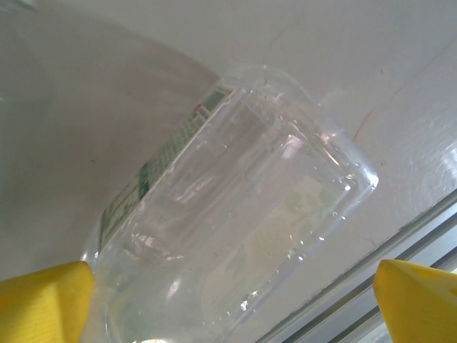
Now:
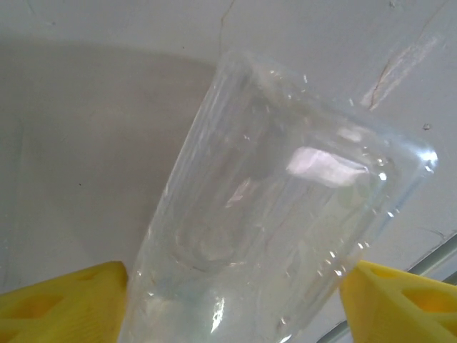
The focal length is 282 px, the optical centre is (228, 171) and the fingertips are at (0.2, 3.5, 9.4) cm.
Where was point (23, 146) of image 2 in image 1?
[46, 110]
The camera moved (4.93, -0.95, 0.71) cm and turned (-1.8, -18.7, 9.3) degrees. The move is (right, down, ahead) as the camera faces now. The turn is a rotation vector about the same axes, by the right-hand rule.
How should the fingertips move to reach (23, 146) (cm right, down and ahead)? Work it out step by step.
Match in image 1: (46, 110)
Lens distortion: small
Corrected for the turn = (46, 110) rotated by (1.8, 18.7, -9.3) degrees = (149, 129)
Shift in x = 149 - 23 = 126 px
Pixels from centre = 149 - 228 = -79 px
Depth = (focal length * move right - pixels from centre * move ahead) / shift = (282 * 4.93 - (-79) * 0.71) / 126 = (1390.26 - (-56.09)) / 126 = 1446.35 / 126 = 11.5 cm
Right of the camera = (x - centre x) * depth / focal length = (23 - 228) * 11.5 / 282 = -8.4 cm
Down from the camera = (y - centre y) * depth / focal length = (146 - 171) * 11.5 / 282 = -1.0 cm
From the fingertips = (right, down, depth) - fingertips = (-8.4, -1.0, 11.5) - (0.2, 3.5, 9.4) = (-8.6, -4.5, 2.1) cm
Between the fingers? no
